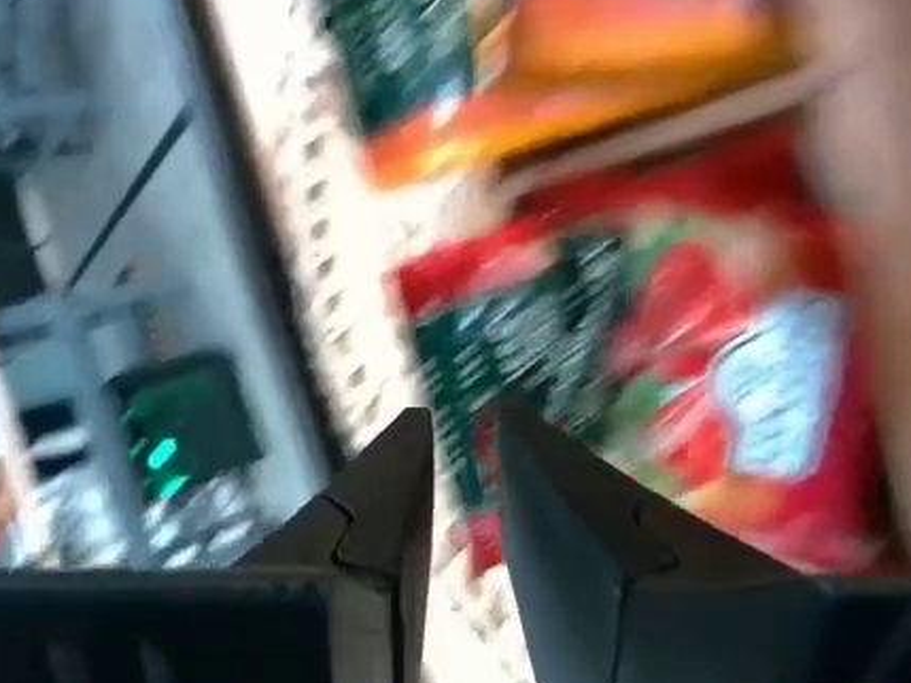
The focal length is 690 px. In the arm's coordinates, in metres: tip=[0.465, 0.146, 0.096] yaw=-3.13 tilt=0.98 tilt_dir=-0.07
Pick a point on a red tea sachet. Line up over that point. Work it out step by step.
Red tea sachet: pixel (678, 376)
Where the gripper would land: (575, 405)
Offset right in the image ≈ 0.012 m
Offset up in the image ≈ 0.006 m
Image right, in the arm's axes = (cos(yaw), sin(yaw)) = (cos(-3.13), sin(-3.13)) = (-1.000, -0.012)
Image up, in the arm's axes = (-sin(yaw), cos(yaw)) = (0.012, -1.000)
Move = offset right × image right + offset up × image up = 0.012 × (-1.000, -0.012) + 0.006 × (0.012, -1.000) = (-0.012, -0.006) m
Target = tip + move = (0.465, 0.146) + (-0.012, -0.006) = (0.453, 0.140) m
Distance to move = √((-0.012)² + (-0.006)²) = 0.013 m
Lined up before moving (within 0.02 m)? 0.013 < 0.02, so yes
